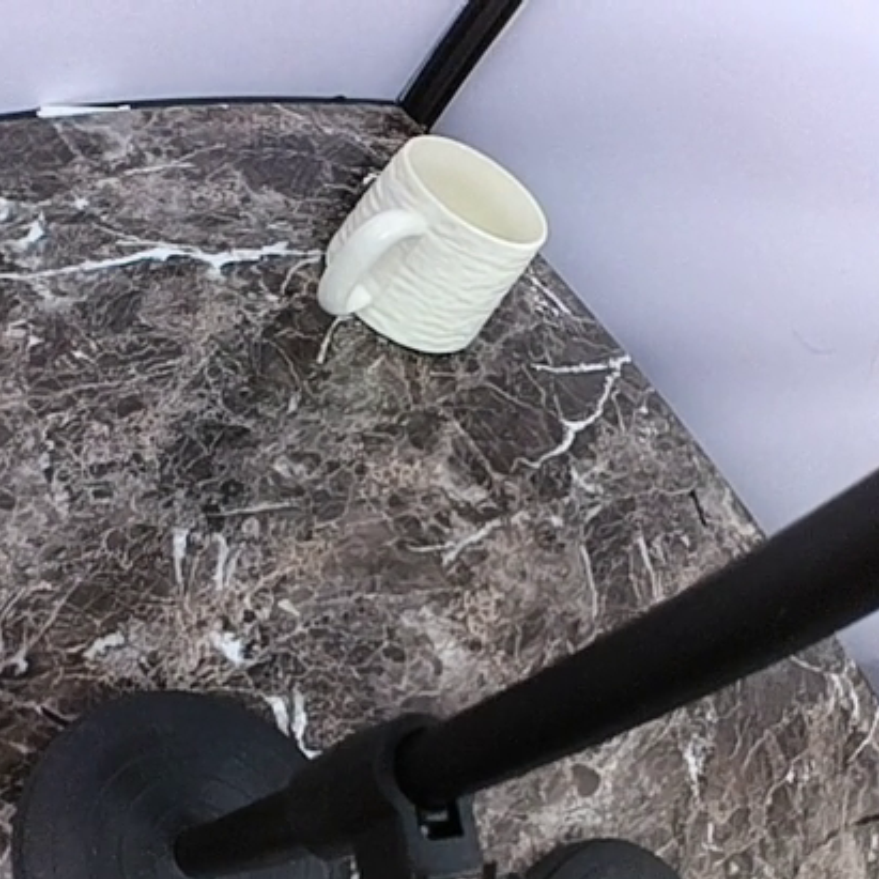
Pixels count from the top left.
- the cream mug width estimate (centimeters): 9.1
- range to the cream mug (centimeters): 34.0
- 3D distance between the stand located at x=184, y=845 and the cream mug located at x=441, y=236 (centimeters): 28.6
